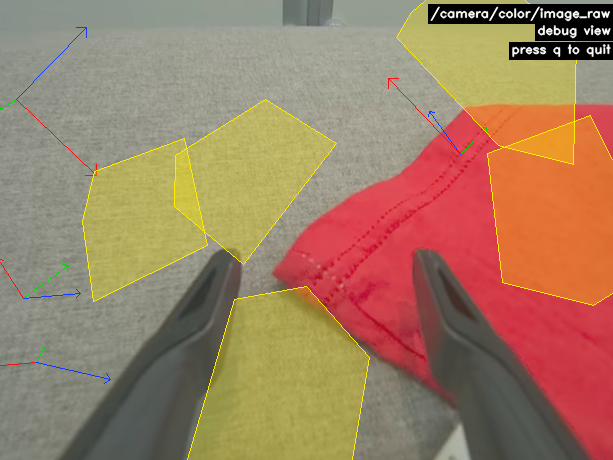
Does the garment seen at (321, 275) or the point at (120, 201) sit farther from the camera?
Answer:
point at (120, 201)
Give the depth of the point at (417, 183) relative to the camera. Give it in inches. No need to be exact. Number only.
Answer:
6
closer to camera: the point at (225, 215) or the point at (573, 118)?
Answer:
point at (225, 215)
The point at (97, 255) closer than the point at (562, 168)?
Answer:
yep
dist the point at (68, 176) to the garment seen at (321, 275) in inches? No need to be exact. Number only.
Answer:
4
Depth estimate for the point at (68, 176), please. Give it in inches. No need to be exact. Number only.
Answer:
6
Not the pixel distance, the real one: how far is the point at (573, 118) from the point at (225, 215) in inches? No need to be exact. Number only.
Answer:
6
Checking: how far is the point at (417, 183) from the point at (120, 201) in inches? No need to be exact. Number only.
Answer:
4
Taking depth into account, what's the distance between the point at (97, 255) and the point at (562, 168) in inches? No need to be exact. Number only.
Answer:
6
